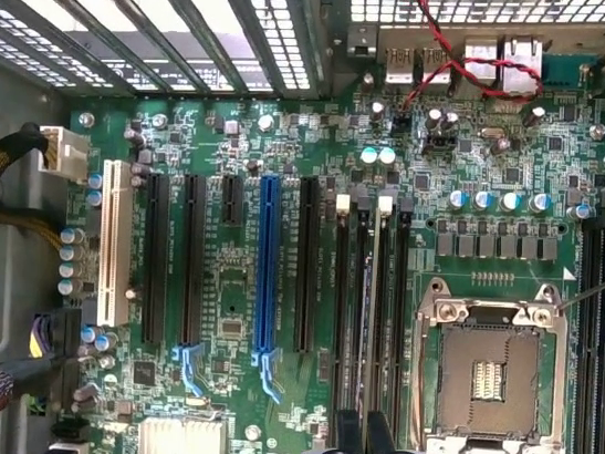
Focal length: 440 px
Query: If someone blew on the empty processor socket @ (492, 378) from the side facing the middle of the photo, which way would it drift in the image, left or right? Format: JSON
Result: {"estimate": "right"}
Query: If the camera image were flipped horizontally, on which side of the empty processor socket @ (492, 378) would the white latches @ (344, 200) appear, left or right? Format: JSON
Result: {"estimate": "right"}
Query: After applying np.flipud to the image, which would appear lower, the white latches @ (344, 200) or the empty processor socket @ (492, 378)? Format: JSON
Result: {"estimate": "the white latches"}
